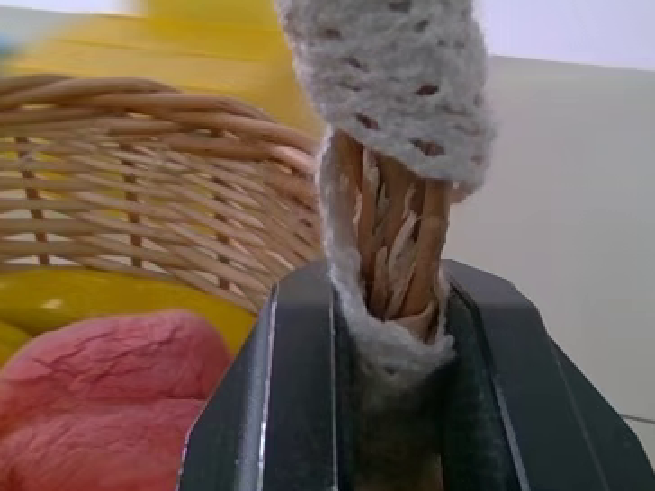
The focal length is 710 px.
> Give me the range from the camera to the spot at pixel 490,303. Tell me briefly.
I'd say 2.9 inches.
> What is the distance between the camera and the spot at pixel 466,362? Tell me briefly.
It's about 2.7 inches away.
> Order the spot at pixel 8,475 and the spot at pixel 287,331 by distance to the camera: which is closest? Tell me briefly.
The spot at pixel 287,331 sits closer.
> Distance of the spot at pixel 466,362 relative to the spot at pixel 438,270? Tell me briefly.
I get 0.4 inches.
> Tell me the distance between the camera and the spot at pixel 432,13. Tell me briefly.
Close to 2.6 inches.
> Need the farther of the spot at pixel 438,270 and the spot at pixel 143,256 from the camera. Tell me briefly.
It would be the spot at pixel 143,256.
